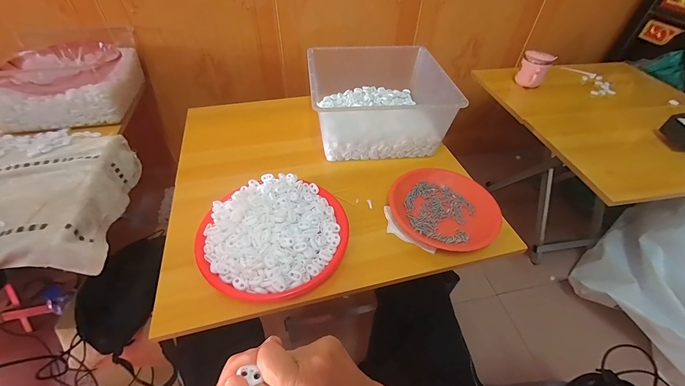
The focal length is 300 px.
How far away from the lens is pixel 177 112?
96.1 centimetres

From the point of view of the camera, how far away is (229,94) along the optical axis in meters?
0.962

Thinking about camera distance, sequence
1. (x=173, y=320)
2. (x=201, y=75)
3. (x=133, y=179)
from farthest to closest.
(x=201, y=75), (x=133, y=179), (x=173, y=320)

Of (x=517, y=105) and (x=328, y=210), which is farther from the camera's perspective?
(x=517, y=105)

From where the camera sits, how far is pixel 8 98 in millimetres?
600

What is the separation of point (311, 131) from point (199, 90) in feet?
1.573

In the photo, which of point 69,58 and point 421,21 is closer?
point 69,58

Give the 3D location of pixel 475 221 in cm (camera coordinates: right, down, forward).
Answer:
(24.1, 5.2, 53.5)

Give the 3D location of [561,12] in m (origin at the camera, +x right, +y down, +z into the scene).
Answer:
(0.819, -0.676, 1.107)

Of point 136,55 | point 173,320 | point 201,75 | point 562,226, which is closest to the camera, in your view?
point 173,320

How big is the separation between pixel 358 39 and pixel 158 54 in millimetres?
591

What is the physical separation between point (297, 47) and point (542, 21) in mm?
979

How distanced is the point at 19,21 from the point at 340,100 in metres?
0.776

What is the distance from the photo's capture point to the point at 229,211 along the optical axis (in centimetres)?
49.1

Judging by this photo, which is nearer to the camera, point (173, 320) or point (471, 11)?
point (173, 320)

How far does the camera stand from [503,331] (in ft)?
2.804

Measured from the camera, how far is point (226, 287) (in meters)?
0.421

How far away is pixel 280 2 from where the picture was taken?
32.07 inches

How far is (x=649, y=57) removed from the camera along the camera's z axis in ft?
3.336

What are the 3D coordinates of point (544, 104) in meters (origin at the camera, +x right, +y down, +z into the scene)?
(0.612, -0.268, 0.898)

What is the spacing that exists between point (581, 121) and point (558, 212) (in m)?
0.480

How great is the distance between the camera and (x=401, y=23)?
3.016ft

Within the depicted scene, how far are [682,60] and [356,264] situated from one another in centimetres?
126.5
